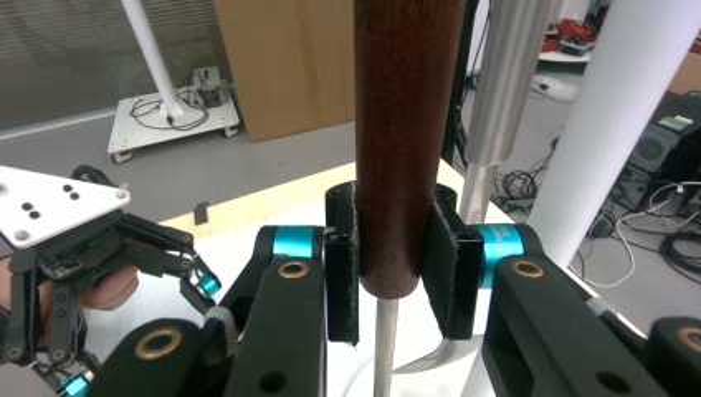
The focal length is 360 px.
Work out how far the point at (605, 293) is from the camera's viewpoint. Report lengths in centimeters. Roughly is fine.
119 centimeters
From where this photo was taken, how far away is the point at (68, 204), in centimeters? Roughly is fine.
21 centimeters
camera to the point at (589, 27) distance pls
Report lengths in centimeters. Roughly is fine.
247 centimeters
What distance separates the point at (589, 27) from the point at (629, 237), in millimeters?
1840 millimeters
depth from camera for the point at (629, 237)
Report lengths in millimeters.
1352 millimeters
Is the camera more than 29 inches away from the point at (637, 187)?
yes
